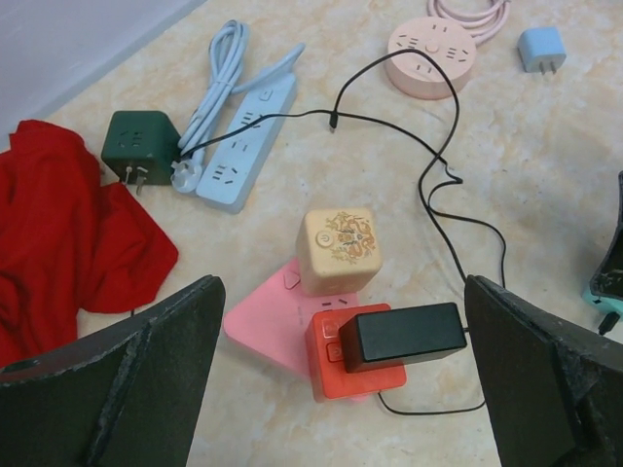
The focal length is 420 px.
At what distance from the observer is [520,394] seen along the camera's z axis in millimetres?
100

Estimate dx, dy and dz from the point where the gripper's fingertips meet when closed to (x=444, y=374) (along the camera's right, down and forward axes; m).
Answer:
(0.106, 0.105, 0.213)

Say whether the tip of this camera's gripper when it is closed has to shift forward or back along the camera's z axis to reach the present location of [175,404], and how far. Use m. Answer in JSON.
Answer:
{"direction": "back", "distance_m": 0.038}

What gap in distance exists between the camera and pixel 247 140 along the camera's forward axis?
0.443 metres

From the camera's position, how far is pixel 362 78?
497mm

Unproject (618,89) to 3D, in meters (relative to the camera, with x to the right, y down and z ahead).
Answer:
(0.359, -0.169, 0.460)

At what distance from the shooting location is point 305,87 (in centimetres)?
49.9

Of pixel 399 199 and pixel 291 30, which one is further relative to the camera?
pixel 291 30

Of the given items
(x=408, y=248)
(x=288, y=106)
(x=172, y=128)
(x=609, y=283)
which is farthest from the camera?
(x=288, y=106)

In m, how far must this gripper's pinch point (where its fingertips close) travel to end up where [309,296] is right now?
0.214

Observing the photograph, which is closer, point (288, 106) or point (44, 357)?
point (44, 357)

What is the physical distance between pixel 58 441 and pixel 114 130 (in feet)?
1.354

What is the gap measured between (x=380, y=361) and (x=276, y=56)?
0.412 metres

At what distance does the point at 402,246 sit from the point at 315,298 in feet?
0.355

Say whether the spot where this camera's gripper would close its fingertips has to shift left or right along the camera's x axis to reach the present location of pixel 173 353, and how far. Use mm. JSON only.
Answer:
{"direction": "left", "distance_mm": 46}

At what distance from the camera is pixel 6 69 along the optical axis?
0.492 m

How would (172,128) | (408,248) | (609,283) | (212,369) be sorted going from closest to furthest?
(609,283) < (212,369) < (408,248) < (172,128)

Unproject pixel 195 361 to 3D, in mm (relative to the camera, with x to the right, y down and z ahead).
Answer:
(-33, 37, 124)

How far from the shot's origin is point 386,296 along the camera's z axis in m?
0.394

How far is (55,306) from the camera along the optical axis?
382 millimetres

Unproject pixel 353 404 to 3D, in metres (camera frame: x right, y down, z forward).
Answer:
(0.037, 0.148, 0.360)

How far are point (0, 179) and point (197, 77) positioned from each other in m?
0.232

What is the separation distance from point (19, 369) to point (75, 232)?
1.219ft

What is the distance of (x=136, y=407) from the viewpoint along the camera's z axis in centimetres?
9.1

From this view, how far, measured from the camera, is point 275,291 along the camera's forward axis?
14.23 inches

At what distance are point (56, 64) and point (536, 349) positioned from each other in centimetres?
60.9

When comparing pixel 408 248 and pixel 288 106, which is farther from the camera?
pixel 288 106
